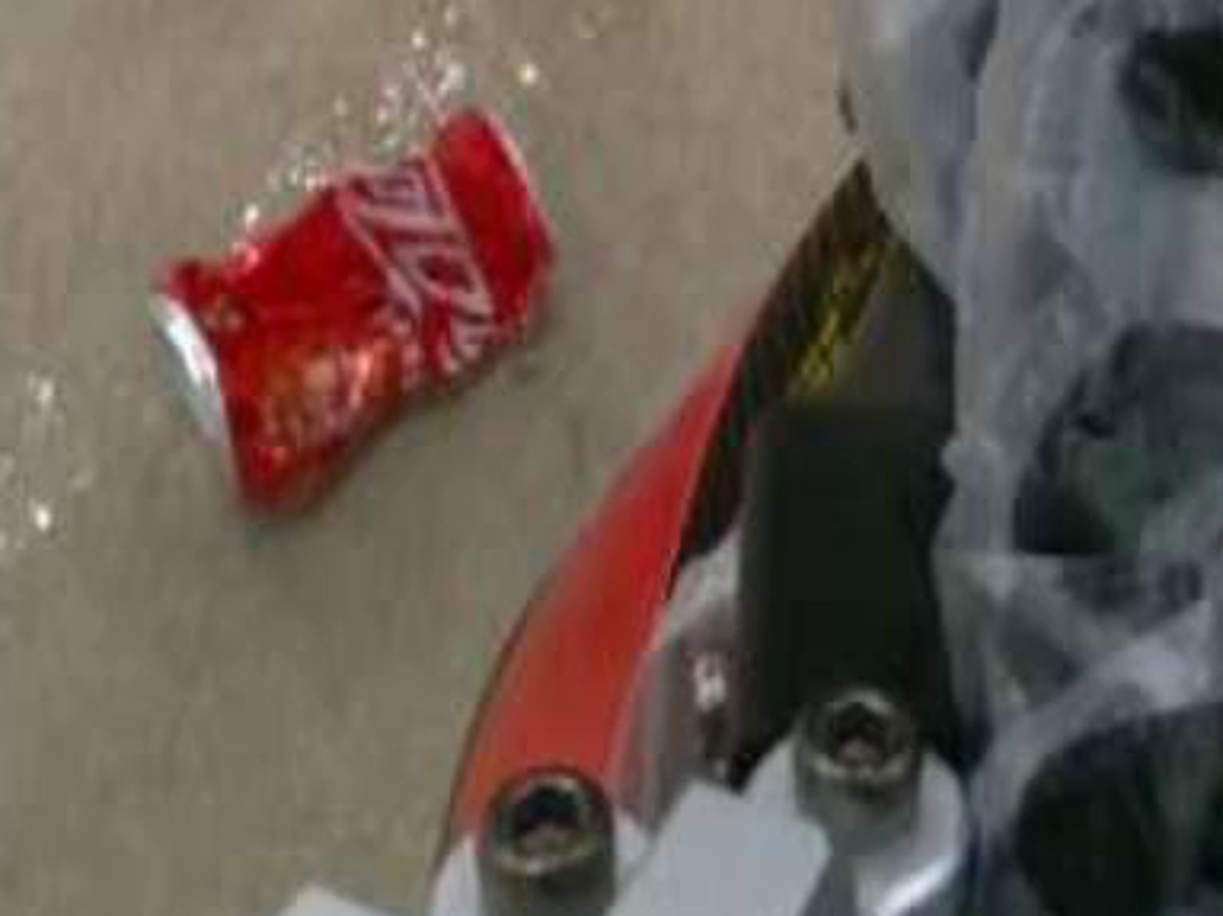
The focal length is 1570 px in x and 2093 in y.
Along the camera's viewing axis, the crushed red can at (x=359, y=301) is 51.2 cm out.
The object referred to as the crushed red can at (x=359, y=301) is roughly 11.9 cm long.
